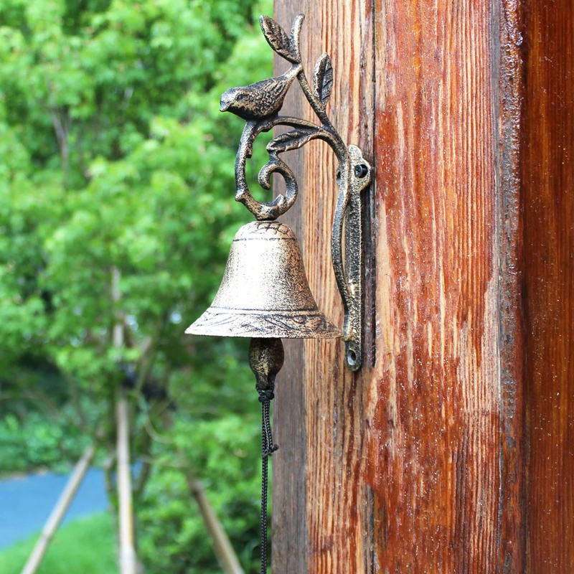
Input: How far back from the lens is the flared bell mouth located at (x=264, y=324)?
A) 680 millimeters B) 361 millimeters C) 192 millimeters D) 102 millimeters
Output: A
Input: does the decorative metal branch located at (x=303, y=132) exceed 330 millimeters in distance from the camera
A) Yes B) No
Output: A
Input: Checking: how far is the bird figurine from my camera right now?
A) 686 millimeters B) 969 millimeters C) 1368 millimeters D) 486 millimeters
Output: A
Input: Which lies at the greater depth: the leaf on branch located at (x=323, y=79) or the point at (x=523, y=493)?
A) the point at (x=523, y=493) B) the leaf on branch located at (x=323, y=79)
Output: B
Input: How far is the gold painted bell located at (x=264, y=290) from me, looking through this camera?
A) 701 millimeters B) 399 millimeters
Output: A
